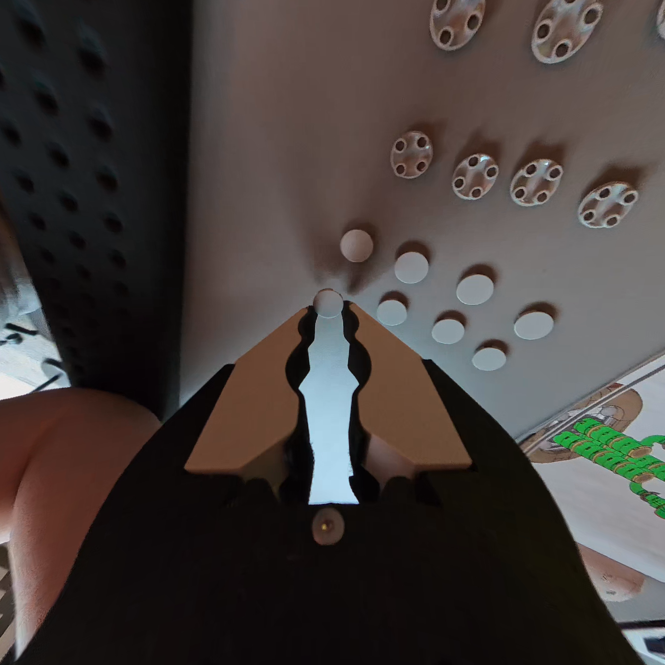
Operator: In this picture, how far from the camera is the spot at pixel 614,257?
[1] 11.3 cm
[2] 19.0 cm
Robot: 1
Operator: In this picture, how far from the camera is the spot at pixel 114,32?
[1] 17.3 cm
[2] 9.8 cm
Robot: 2
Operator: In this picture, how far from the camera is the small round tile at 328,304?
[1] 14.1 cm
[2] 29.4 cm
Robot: 1
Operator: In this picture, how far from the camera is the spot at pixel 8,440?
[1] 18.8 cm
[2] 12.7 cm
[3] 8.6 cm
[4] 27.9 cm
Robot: 1
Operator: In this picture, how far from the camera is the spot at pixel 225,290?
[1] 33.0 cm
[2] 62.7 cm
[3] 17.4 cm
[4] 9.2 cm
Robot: 3
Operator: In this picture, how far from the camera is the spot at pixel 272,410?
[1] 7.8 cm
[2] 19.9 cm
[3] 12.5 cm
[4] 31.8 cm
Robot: 1
